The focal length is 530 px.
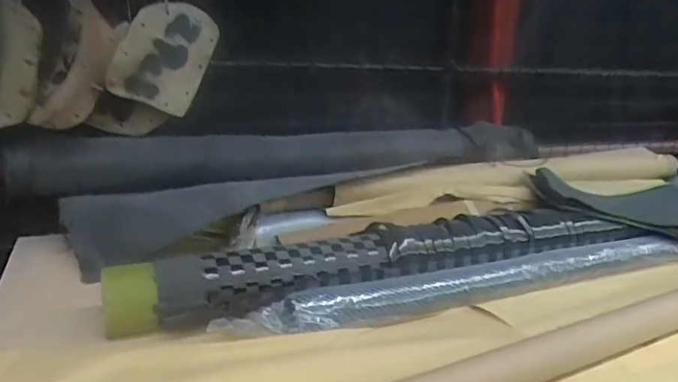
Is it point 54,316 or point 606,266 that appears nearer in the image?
point 54,316

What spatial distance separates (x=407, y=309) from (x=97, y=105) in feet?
2.10

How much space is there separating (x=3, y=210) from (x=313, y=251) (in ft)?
2.04

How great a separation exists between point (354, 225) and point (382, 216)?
6.3cm

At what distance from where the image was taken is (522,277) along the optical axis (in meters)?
0.94

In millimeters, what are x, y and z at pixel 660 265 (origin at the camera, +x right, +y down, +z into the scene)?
(663, 154, 1080)

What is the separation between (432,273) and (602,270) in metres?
0.38

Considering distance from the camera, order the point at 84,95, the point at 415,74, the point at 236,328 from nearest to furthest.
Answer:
1. the point at 236,328
2. the point at 84,95
3. the point at 415,74

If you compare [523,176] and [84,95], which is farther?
[523,176]

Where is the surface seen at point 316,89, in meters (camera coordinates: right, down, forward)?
(-0.049, -0.223, 1.176)

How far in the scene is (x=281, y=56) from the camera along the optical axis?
1115 mm

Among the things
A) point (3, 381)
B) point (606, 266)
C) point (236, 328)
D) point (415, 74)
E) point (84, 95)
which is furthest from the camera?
point (415, 74)

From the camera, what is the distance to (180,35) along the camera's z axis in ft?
3.17

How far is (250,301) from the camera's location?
767 mm

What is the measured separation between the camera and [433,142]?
1159 millimetres

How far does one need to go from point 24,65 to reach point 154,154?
260mm

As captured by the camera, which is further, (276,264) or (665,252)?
(665,252)

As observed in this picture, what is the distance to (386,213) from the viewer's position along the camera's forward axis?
1083 millimetres

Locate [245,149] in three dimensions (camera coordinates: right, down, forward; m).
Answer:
(-0.189, -0.084, 1.090)

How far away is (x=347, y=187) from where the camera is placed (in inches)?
40.34

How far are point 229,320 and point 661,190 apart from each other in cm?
107.0

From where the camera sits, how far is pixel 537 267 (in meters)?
0.96

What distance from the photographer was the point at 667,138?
1.77m
